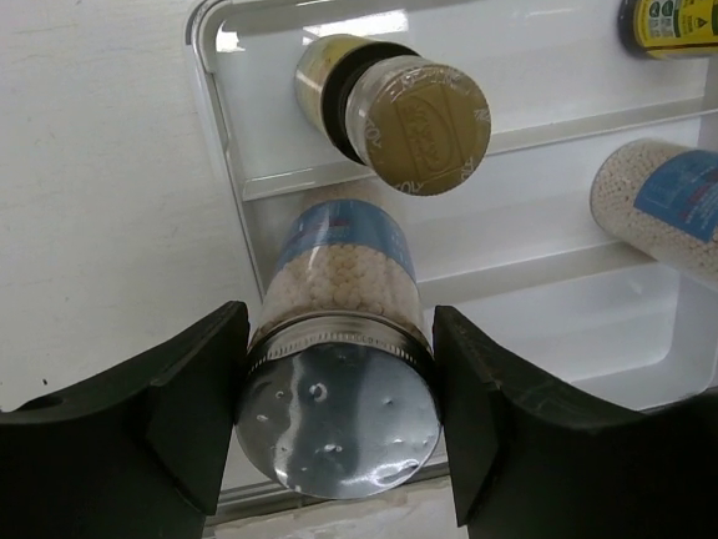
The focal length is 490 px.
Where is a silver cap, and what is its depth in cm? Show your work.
Pixel: (337, 417)
Edges: (238, 406), (435, 406)
Span in the image = 435 - 238 = 197 px
Physical span: about 5.0 cm
Distance from the camera = focal length * physical span / span in the image = 490 * 5.0 / 197 = 12.4 cm
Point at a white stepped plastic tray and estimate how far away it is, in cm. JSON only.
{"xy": [509, 248], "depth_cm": 29.3}
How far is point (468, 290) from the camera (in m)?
0.300
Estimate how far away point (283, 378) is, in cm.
12.0
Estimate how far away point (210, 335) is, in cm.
11.3
